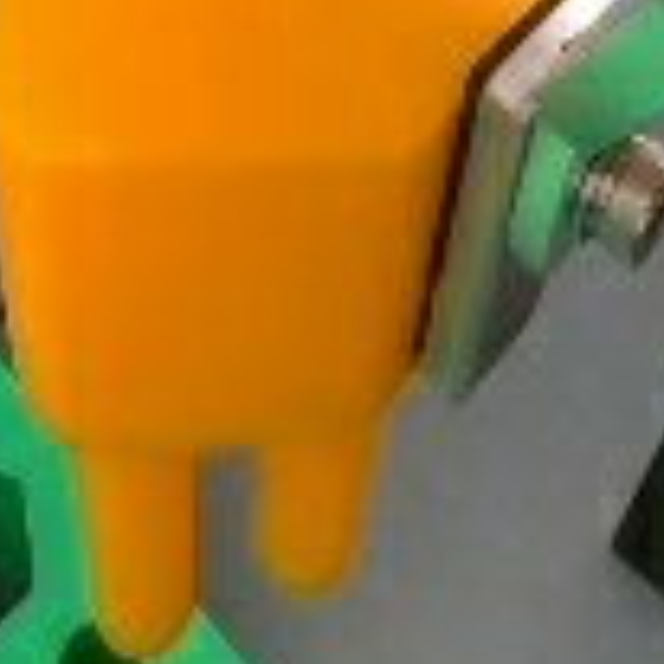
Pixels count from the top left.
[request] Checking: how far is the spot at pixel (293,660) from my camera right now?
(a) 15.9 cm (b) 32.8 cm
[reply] (b) 32.8 cm
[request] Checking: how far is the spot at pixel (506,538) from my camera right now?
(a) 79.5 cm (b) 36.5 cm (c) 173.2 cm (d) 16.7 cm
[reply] (b) 36.5 cm
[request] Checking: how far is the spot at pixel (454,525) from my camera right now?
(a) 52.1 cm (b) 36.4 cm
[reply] (b) 36.4 cm
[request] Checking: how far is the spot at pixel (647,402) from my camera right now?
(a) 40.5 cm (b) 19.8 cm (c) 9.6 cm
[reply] (a) 40.5 cm
